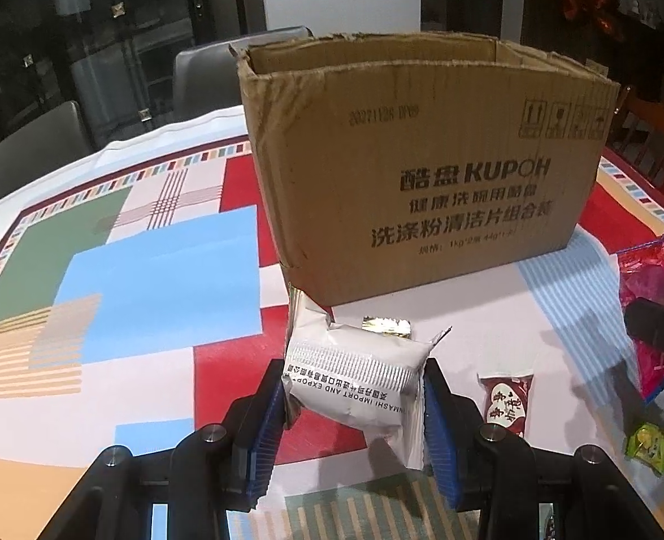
pixel column 168, row 378 depth (from camera) (inches):
8.0
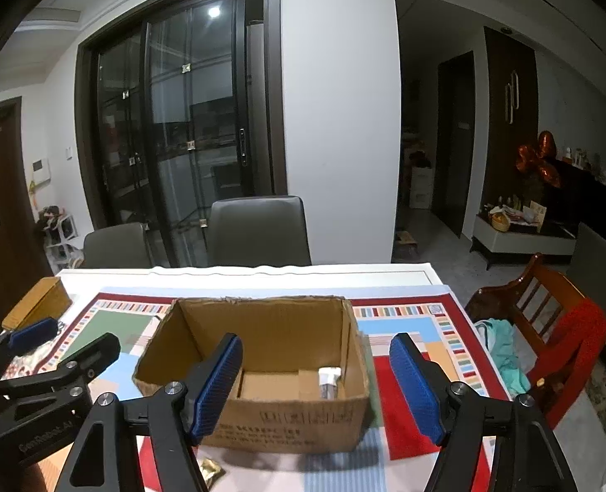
pixel column 210, row 104 depth (from camera) (inches):
49.7
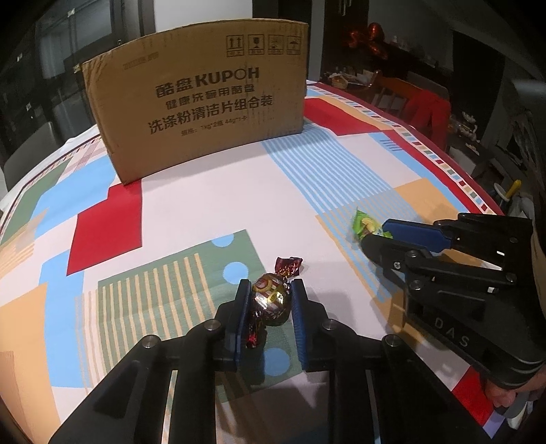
pixel column 260, row 379 depth (from camera) (inches):
3.7
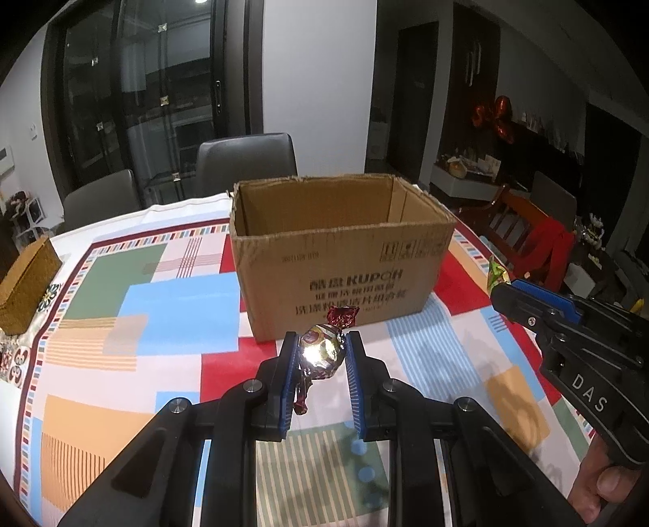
pixel column 311, row 150 depth (from camera) (inches):
50.5
